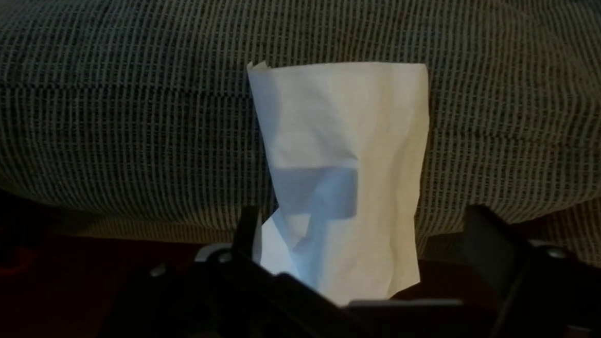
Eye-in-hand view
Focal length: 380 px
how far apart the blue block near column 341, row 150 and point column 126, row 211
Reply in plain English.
I don't see any blue block in this image.
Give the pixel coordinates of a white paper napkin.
column 345, row 126
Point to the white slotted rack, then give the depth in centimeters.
The camera can't see the white slotted rack from here.
